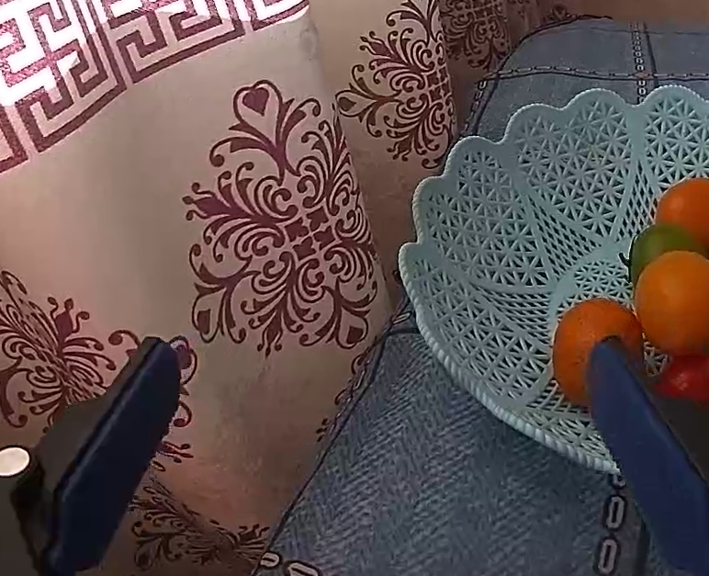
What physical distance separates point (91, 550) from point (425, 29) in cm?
34.9

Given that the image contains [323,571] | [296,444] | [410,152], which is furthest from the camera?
[410,152]

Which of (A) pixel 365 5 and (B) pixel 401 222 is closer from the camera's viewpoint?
(A) pixel 365 5

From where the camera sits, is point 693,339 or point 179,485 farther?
point 179,485

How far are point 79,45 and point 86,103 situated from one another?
20mm

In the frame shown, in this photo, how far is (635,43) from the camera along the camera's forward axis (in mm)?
422

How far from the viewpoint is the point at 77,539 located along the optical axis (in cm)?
7.0

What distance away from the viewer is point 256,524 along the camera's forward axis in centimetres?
27.5

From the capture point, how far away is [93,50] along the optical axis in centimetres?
16.3

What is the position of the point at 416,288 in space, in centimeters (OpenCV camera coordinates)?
(2.1, 0.0, 19.7)

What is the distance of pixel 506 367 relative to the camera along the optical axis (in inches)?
7.99

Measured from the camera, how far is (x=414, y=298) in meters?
0.190

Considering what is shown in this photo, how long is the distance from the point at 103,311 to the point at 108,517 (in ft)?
0.376

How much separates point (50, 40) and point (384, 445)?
0.596 ft

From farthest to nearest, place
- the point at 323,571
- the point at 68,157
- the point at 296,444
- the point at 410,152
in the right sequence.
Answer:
the point at 410,152 > the point at 296,444 > the point at 323,571 > the point at 68,157

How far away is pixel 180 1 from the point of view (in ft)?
0.601

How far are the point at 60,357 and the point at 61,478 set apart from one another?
5.77 inches

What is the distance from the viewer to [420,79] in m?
0.356

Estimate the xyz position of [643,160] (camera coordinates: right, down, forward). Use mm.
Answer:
(149, -62, 259)

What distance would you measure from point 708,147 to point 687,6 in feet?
3.074

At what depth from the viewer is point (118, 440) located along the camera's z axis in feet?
0.288

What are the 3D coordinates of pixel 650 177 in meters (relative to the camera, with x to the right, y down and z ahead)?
(0.152, -0.052, 0.258)

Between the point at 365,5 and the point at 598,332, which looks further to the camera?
the point at 365,5
